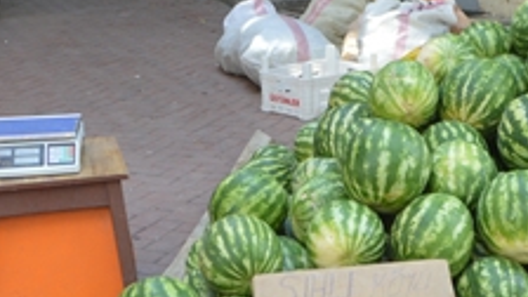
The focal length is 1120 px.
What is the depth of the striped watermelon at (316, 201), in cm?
451.2
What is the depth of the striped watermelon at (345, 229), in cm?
427.7
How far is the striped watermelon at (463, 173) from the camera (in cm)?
439.1
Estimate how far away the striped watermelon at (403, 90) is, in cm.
467.2
